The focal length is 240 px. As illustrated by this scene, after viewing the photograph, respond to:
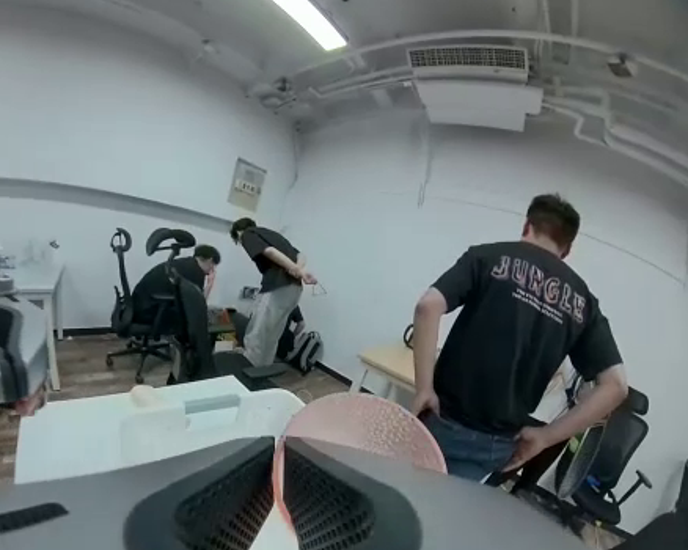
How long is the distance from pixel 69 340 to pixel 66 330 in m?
0.101

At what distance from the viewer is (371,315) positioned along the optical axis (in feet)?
8.628

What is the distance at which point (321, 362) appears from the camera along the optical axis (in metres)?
2.838

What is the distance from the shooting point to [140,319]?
137.7 centimetres

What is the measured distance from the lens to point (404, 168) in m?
2.617

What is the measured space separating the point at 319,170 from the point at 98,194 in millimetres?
2586

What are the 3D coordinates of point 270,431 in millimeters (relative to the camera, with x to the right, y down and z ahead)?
(-107, 250, 315)

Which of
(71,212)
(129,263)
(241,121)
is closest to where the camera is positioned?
(71,212)

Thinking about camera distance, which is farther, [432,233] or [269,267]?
[432,233]

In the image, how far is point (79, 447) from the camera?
0.604 feet

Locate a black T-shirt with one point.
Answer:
(514, 348)

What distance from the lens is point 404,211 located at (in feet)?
8.476

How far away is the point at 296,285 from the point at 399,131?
2.195 meters

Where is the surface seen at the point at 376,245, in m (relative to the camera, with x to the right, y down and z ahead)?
(0.356, -0.319, 2.690)

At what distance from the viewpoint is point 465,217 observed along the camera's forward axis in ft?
7.514

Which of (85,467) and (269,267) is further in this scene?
(269,267)

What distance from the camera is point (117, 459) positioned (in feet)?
0.708

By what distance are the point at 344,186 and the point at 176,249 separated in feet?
7.978
